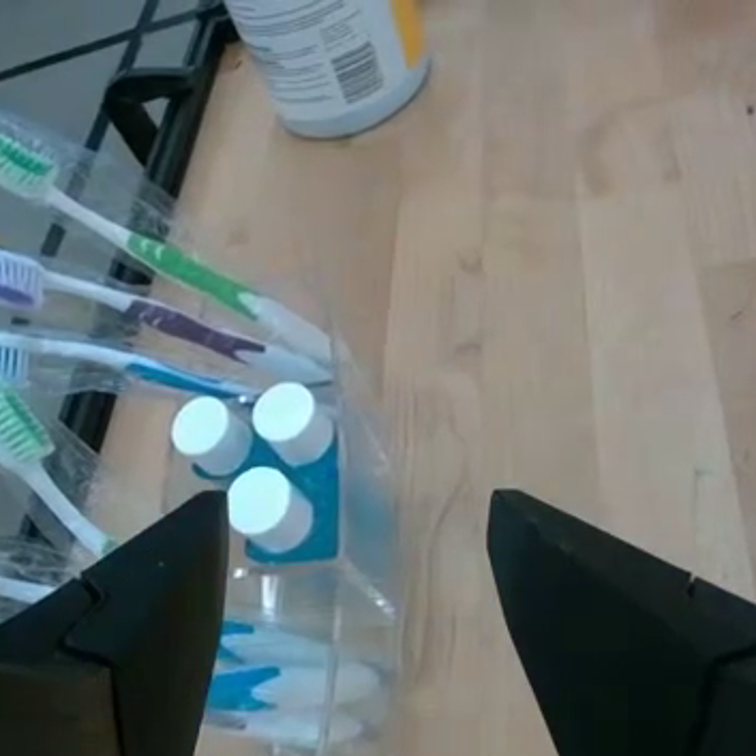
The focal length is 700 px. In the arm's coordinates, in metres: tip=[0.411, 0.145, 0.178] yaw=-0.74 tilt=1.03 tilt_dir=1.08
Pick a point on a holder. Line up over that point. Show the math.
Holder: pixel (285, 534)
Where the gripper would land: (515, 724)
Gap right in the image: about -0.049 m
Gap up in the image: about 0.043 m
Image right, in the arm's axes = (cos(yaw), sin(yaw)) = (cos(-0.74), sin(-0.74)) = (0.738, -0.674)
Image up, in the arm's axes = (-sin(yaw), cos(yaw)) = (0.674, 0.738)
Move = gap right * image right + gap up * image up = -0.049 * (0.738, -0.674) + 0.043 * (0.674, 0.738) = (-0.007, 0.065) m
Target = tip + move = (0.411, 0.145) + (-0.007, 0.065) = (0.404, 0.210) m
Distance to move = sqrt((-0.007)^2 + 0.065^2) = 0.065 m
Already lined up (within 0.02 m)? 0.065 >= 0.02, so no
